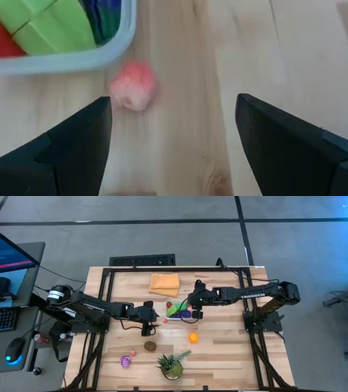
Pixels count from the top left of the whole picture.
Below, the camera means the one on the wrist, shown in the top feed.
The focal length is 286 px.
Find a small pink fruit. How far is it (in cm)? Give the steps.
Pixel: (133, 86)
Edge pixels: (126, 107), (141, 62)
Span in pixels = sqrt((141 - 126)^2 + (107 - 62)^2) = 47 px
True span ≈ 3.0 cm
Distance from the camera = focal length * true span / span in pixels = 286 * 3.0 / 47 = 18.3 cm
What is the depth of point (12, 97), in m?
0.20
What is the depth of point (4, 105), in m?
0.20
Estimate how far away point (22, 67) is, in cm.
15.0
